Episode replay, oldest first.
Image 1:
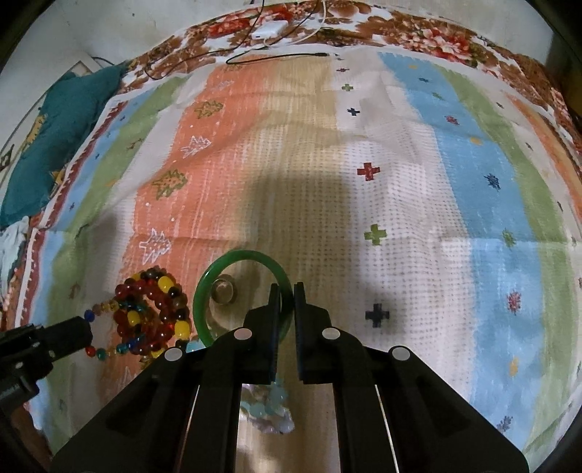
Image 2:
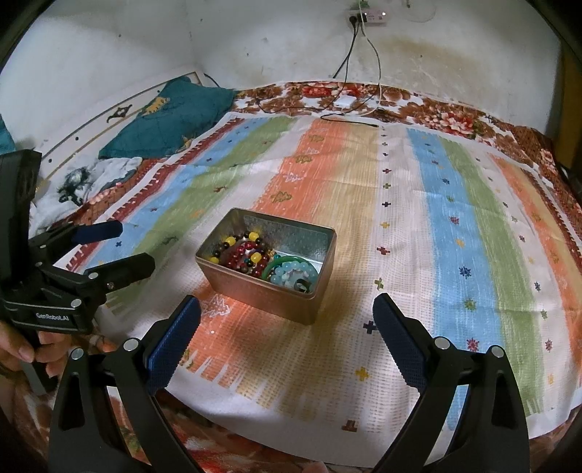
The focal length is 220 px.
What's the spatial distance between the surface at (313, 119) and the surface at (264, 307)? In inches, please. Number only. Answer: 26
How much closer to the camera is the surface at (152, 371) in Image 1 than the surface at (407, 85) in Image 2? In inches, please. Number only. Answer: 28
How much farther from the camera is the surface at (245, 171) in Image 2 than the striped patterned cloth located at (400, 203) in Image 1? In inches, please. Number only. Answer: 13
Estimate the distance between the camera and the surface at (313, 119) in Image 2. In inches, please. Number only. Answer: 27
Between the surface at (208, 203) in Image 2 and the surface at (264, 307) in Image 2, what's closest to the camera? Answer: surface at (264, 307) in Image 2
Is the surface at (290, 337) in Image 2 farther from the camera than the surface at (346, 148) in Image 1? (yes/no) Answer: Yes
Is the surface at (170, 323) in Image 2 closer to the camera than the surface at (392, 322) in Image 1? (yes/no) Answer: Yes
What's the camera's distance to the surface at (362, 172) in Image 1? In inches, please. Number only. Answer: 7
